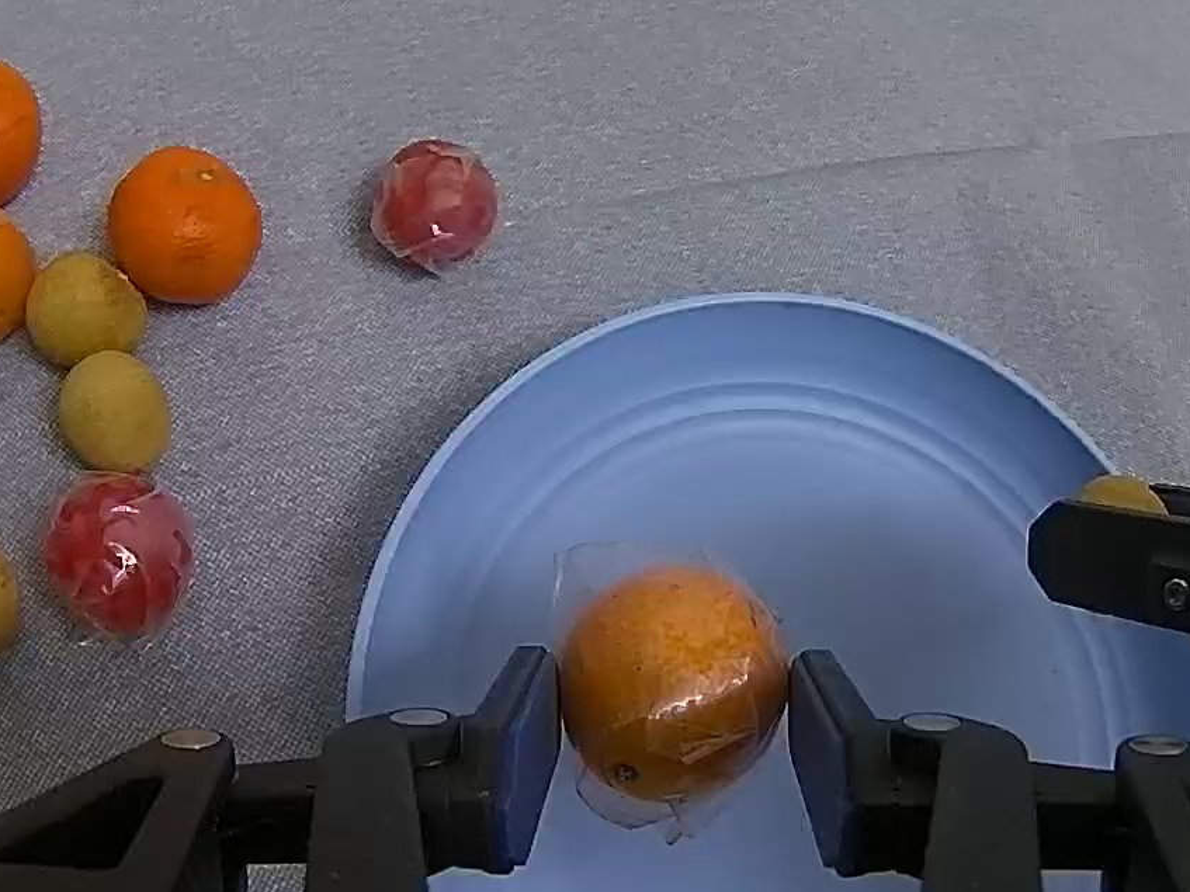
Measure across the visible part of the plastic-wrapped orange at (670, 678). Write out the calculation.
True size ≈ 3.4 cm
Endpoints: (644, 571), (700, 794)
Apparent size = √((700 − 644)² + (794 − 571)²) = 230 px
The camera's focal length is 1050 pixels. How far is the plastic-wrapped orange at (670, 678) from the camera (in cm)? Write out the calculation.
Distance from the camera = focal length × true size / apparent size = 1050 × 3.4 / 230 = 15.5 cm
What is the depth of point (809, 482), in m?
0.251
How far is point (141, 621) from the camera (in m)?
0.182
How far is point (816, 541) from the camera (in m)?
0.246
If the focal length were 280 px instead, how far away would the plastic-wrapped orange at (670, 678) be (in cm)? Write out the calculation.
Distance from the camera = focal length × true size / apparent size = 280 × 3.4 / 230 = 4.1 cm
